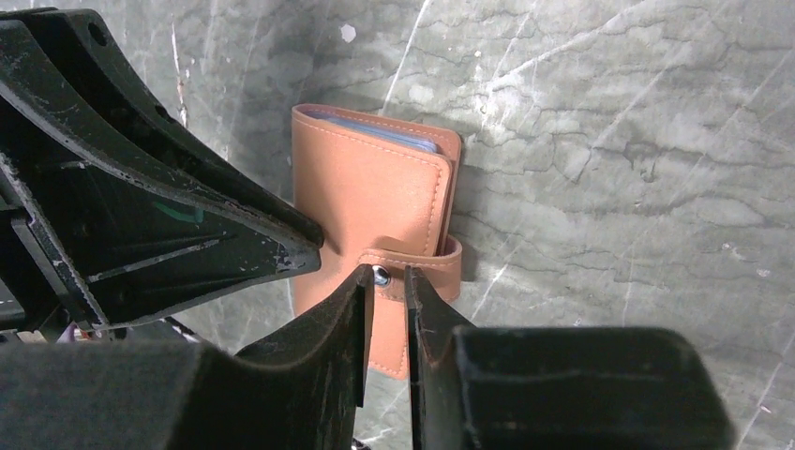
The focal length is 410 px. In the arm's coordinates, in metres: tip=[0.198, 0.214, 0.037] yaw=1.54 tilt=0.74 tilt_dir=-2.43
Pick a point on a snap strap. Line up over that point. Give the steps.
Snap strap: at (441, 267)
Going straight down, the gripper lands at: (397, 268)
Gap right in the picture: about 0.016 m
Gap up in the picture: about 0.002 m
Picture right, in the arm's axes = (cos(yaw), sin(yaw)) = (cos(1.54), sin(1.54)) = (0.031, 1.000)
Picture up, in the arm's axes = (-sin(yaw), cos(yaw)) = (-1.000, 0.031)
Move = gap right * picture right + gap up * picture up = 0.016 * (0.031, 1.000) + 0.002 * (-1.000, 0.031) = (-0.002, 0.016) m
Target = tip + move = (0.198, 0.214) + (-0.002, 0.016) = (0.196, 0.230) m
Length of the move = sqrt((-0.002)^2 + 0.016^2) = 0.016 m
Already lined up (within 0.02 m)? 0.016 < 0.02, so yes
